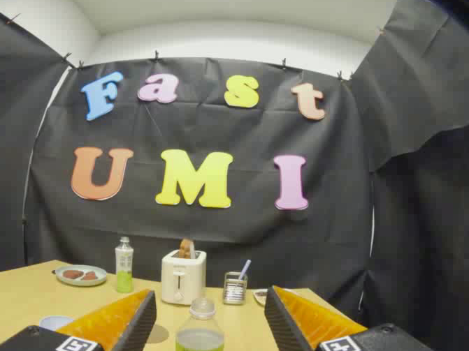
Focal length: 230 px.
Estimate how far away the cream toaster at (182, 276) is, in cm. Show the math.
Real span ≈ 12.8 cm
Endpoints: (161, 276), (205, 278)
Span in pixels = √((205 − 161)² + (278 − 276)²) = 44 px
Depth = focal length × real span ÷ span in pixels = 230 × 12.8 ÷ 44 = 66.9 cm
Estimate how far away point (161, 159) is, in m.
0.970
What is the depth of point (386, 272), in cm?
70.8
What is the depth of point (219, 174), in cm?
95.3
